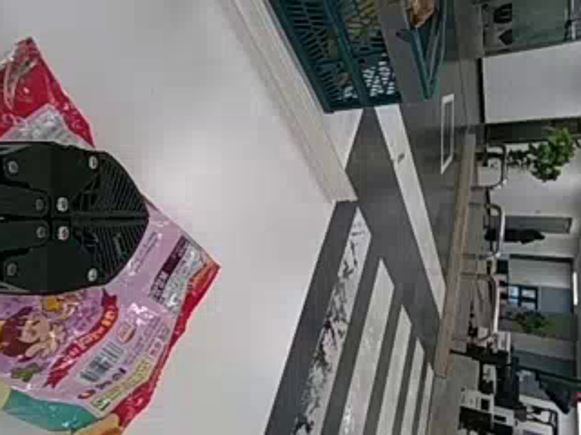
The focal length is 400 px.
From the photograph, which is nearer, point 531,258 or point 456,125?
point 456,125

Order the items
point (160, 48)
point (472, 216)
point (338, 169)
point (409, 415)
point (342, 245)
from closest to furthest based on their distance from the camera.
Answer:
point (160, 48) → point (338, 169) → point (342, 245) → point (409, 415) → point (472, 216)

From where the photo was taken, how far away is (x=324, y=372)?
2.48m

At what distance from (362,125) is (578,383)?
478.2 cm

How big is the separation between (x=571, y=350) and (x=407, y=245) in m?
10.50

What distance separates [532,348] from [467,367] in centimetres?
759.8

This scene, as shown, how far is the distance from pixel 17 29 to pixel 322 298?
7.542ft

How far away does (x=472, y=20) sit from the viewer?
8206 millimetres

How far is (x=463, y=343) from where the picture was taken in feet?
20.40

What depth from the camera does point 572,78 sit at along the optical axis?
27.807 ft

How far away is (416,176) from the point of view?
177.19 inches

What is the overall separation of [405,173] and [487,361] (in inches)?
217.52

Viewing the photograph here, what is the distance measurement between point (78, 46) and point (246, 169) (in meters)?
0.22

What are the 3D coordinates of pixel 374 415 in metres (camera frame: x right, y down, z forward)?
(0.717, 1.708, 3.431)

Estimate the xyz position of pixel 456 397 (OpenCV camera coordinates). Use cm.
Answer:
(287.1, 314.5, 703.7)

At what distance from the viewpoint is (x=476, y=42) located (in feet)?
27.72

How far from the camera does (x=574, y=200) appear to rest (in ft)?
34.88

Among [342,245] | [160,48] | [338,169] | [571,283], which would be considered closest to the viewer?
[160,48]

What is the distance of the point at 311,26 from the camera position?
510mm

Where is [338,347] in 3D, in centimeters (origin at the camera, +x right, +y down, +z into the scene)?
(31.7, 87.4, 268.1)

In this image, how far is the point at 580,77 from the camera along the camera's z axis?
8.40 m

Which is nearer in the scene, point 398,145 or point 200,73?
point 200,73

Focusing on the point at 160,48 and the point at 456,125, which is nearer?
the point at 160,48
